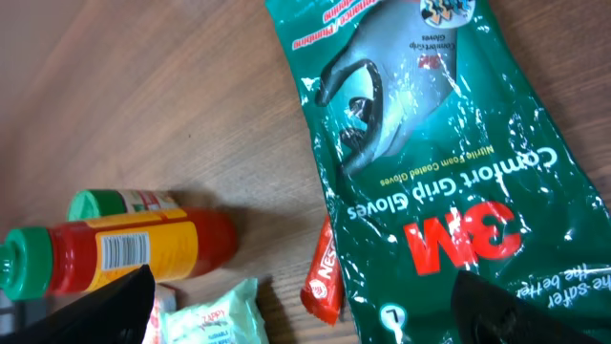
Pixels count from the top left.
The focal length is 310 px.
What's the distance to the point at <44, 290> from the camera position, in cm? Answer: 17.3 centimeters.
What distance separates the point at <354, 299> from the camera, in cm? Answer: 18.8 centimeters.
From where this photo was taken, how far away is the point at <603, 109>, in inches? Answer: 6.2 inches.
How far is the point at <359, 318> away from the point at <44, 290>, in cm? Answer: 18.2 centimeters.
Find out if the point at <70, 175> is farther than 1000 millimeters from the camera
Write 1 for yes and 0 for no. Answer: 0
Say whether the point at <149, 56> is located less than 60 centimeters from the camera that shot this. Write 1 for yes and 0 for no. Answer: 1
